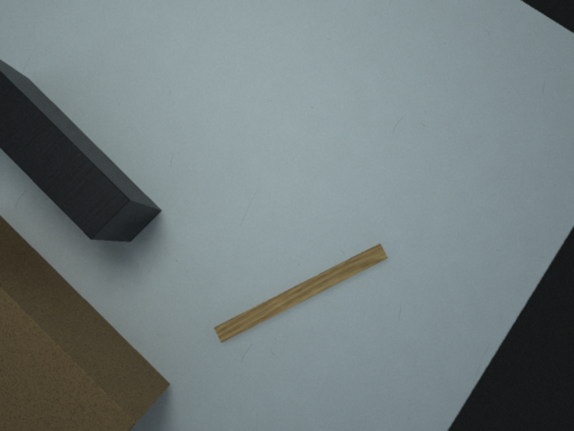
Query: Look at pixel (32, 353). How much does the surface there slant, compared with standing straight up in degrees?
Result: 90°.
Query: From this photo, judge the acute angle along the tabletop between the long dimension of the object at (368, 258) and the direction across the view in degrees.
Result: 27°.
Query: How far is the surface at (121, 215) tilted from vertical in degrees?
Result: 1°.
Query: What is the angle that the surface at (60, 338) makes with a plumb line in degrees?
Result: 0°.
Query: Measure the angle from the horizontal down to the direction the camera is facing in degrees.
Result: 85°.
